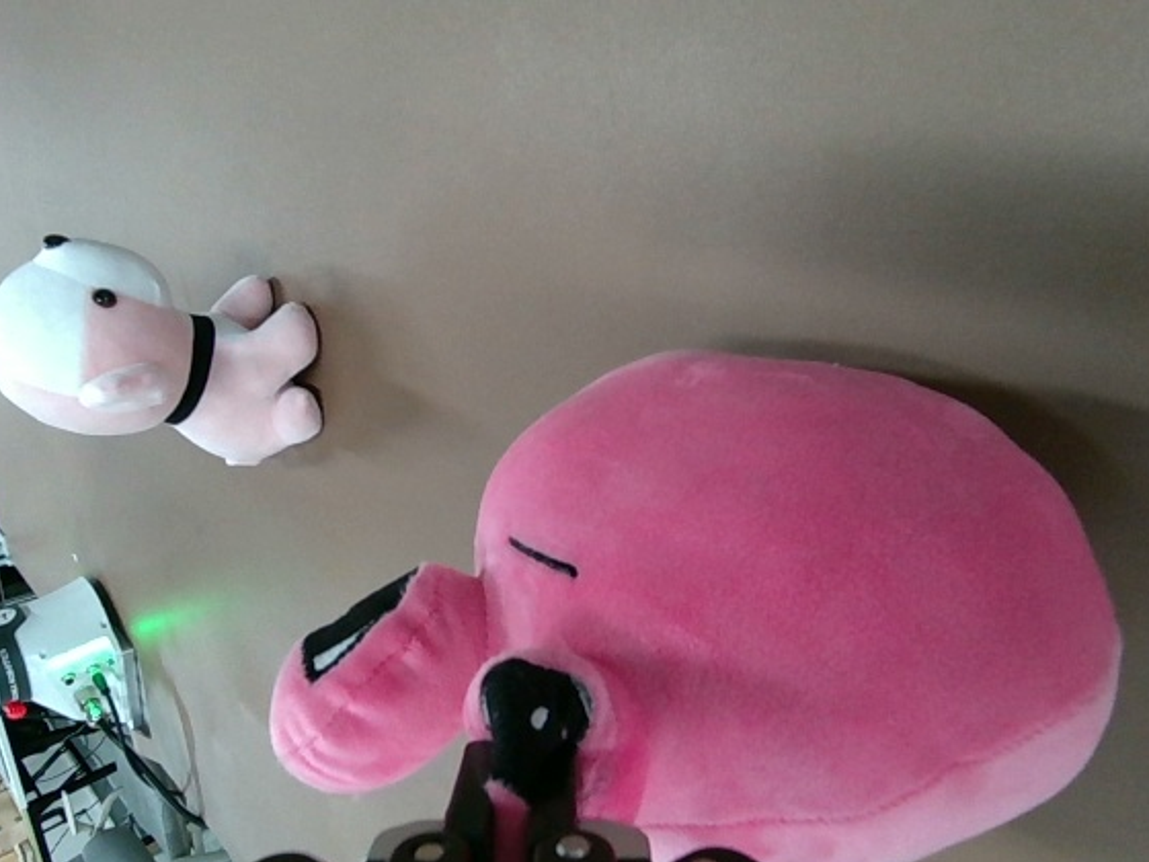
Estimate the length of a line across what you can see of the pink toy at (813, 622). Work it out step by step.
Real size ≈ 16.6 cm
Edges: (406, 578), (1116, 655)
Size in pixels = √((1116 − 406)² + (655 − 578)²) = 714 px
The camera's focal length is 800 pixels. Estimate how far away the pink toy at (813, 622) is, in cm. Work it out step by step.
Depth = focal length × real size / size in pixels = 800 × 16.6 / 714 = 18.6 cm
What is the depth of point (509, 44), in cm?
34.4
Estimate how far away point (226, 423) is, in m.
0.511
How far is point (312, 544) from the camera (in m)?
0.608
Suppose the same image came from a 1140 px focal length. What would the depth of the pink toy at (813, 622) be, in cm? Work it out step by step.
Depth = focal length × real size / size in pixels = 1140 × 16.6 / 714 = 26.5 cm
